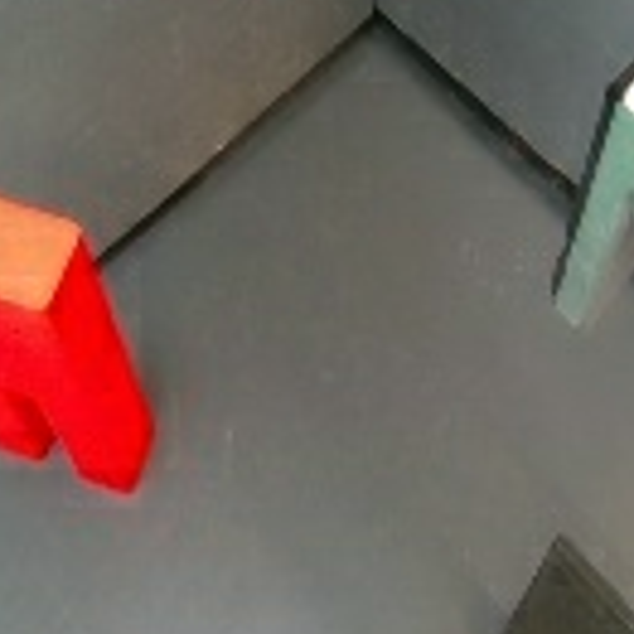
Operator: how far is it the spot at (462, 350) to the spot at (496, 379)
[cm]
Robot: ~1.7 cm
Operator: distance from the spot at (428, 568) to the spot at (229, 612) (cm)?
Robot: ~7.4 cm
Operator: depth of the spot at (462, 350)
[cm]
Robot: ~32.3 cm
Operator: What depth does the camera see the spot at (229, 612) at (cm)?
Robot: ~28.5 cm
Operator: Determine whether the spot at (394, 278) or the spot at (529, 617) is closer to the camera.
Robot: the spot at (529, 617)
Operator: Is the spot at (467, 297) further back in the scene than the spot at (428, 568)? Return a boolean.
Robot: true
